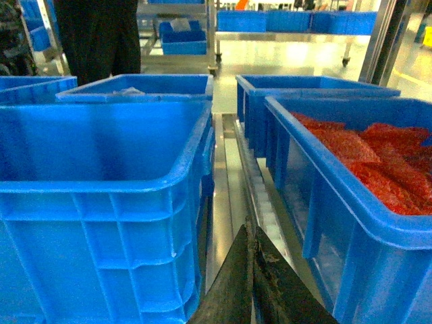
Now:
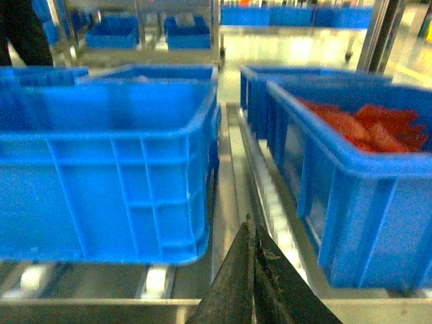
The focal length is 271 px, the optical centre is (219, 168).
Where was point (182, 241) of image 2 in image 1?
[167, 304]
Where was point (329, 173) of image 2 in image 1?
[344, 221]
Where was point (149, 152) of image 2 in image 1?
[122, 208]
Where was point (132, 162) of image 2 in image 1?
[100, 220]
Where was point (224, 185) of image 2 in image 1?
[219, 216]
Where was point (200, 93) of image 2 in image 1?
[193, 113]
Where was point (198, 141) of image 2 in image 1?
[185, 186]
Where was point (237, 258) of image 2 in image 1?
on the gripper
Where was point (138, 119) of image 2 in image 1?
[124, 138]
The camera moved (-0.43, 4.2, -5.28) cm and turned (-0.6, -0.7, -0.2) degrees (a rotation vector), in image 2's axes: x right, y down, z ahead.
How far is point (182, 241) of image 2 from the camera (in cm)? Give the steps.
In image 1: (167, 304)
Lens distortion: small
With the camera's turn undone = (167, 304) rotated by (0.6, 0.7, 0.2) degrees = (170, 300)
Disparity in y = 300 - 241 = 59 px
Pixels from centre = 300 - 168 = 132 px
Depth = (focal length * move down - pixels from centre * move ahead) / disparity = (271 * 4.2 - 132 * (-5.28)) / 59 = (1138.2 - (-696.96)) / 59 = 1835.16 / 59 = 31.1 cm
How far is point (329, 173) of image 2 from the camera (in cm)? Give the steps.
In image 1: (344, 221)
Lens distortion: small
With the camera's turn undone = (344, 221) rotated by (0.6, 0.7, 0.2) degrees = (348, 219)
Disparity in y = 219 - 173 = 46 px
Pixels from centre = 219 - 168 = 51 px
Depth = (focal length * move down - pixels from centre * move ahead) / disparity = (271 * 4.2 - 51 * (-5.28)) / 46 = (1138.2 - (-269.28)) / 46 = 1407.48 / 46 = 30.6 cm
